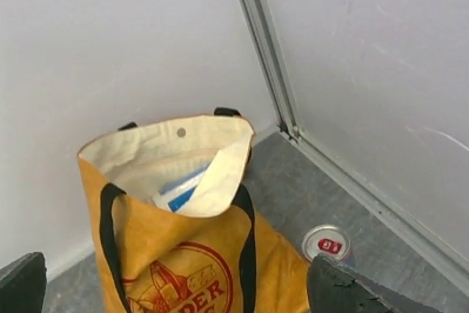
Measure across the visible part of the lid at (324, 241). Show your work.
Actual size ~ 5.0 cm
Edges: (302, 241), (349, 243)
Size in the image = sqrt((349 - 302)**2 + (243 - 241)**2) = 47 px
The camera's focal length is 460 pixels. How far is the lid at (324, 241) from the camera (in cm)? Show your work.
Depth = focal length * actual size / size in the image = 460 * 5.0 / 47 = 48.9 cm
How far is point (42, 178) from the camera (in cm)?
74.3
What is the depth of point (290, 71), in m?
0.743
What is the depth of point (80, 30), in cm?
63.3
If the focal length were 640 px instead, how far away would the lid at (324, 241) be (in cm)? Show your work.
Depth = focal length * actual size / size in the image = 640 * 5.0 / 47 = 68.1 cm
